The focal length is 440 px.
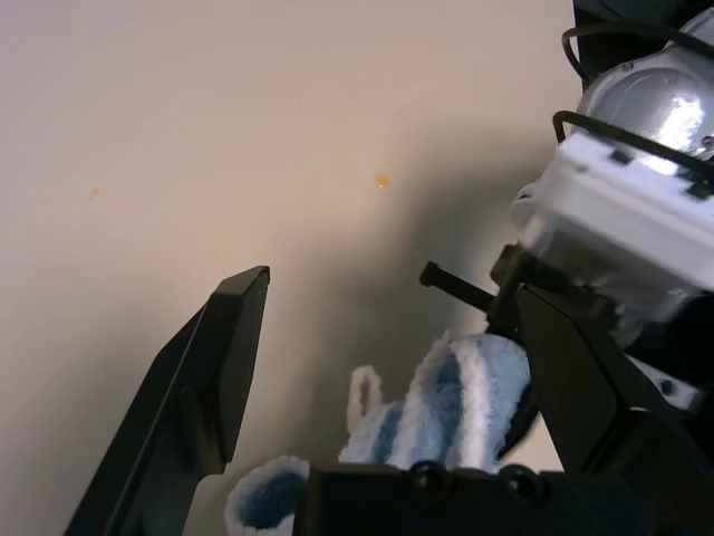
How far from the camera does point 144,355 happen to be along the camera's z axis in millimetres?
268

